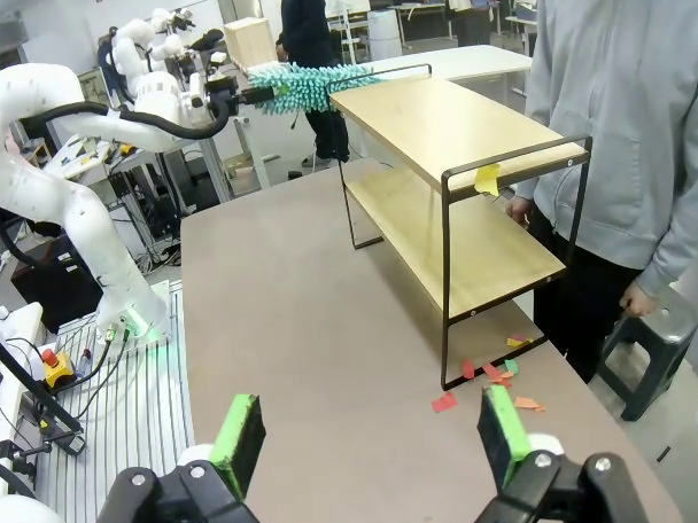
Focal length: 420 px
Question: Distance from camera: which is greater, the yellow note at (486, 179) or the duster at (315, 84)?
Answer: It's the duster.

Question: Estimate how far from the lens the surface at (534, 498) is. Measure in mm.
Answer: The depth is 78 mm.

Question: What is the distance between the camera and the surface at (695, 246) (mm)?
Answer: Roughly 548 mm.

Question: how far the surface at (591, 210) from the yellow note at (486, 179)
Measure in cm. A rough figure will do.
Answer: Close to 42 cm.

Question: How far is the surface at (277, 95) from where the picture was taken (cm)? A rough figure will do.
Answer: Looks like 85 cm.

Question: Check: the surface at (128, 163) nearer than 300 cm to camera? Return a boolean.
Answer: true

